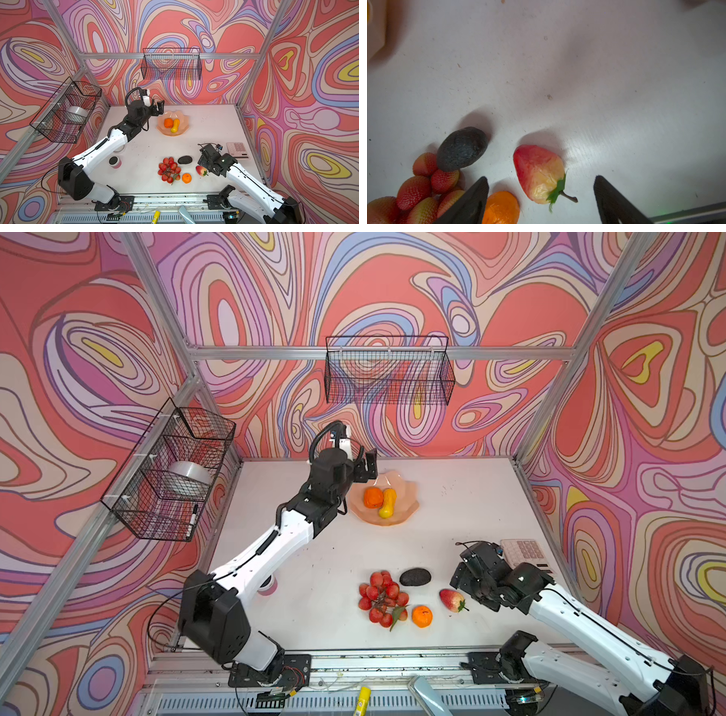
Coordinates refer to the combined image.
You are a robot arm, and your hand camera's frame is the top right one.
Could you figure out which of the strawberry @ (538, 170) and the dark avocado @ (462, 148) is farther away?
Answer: The dark avocado
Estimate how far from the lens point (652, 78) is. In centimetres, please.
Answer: Approximately 13.6 centimetres
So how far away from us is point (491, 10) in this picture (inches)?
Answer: Approximately 6.7 inches
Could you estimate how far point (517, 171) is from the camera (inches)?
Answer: Approximately 6.3 inches
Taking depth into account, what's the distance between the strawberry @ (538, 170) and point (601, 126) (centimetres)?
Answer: Approximately 9.2 centimetres
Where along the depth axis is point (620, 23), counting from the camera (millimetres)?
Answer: Approximately 137 millimetres
